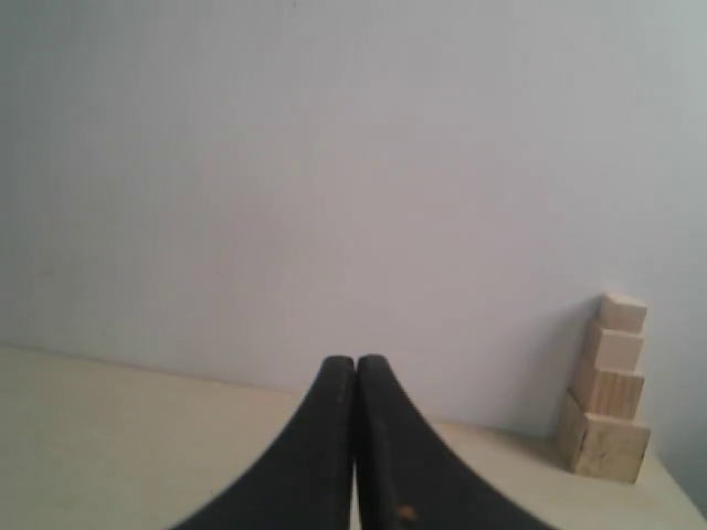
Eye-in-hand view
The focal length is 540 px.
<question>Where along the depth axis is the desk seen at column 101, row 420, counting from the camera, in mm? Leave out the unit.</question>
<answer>659</answer>
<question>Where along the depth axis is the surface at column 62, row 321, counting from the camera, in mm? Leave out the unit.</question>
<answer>792</answer>
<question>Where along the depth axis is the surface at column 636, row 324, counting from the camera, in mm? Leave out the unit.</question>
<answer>675</answer>
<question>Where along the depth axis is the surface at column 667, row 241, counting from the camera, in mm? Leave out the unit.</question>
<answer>679</answer>
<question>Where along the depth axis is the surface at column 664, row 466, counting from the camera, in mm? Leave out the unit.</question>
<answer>750</answer>
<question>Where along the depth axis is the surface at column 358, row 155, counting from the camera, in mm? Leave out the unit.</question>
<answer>692</answer>
